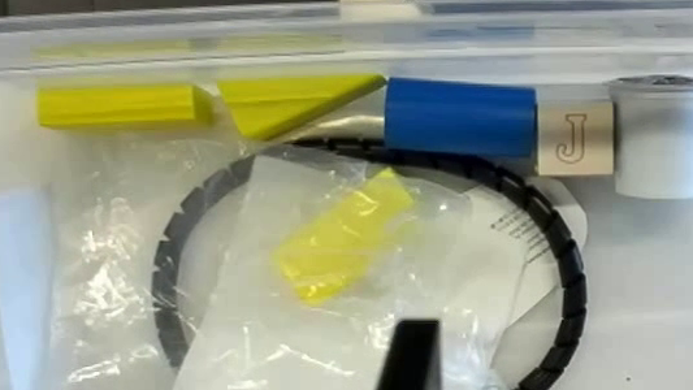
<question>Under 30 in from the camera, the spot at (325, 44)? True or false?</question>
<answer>true</answer>
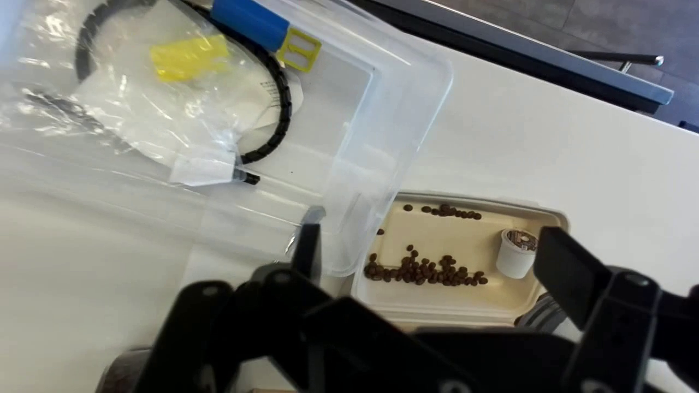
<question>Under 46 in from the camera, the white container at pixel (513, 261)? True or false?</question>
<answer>true</answer>
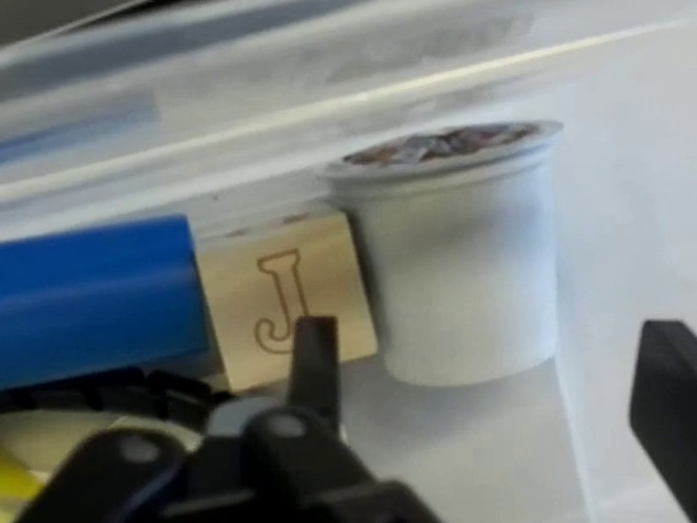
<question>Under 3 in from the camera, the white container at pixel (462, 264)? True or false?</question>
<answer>false</answer>
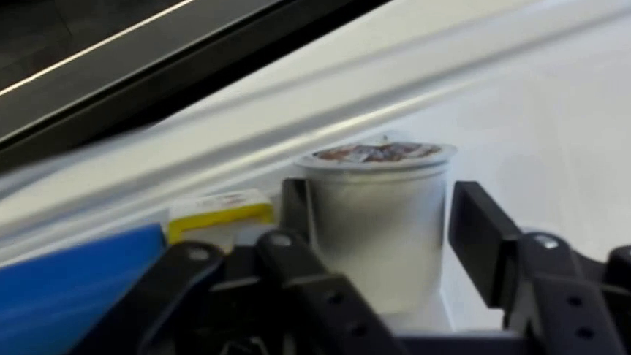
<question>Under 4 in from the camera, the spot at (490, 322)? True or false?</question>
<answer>false</answer>
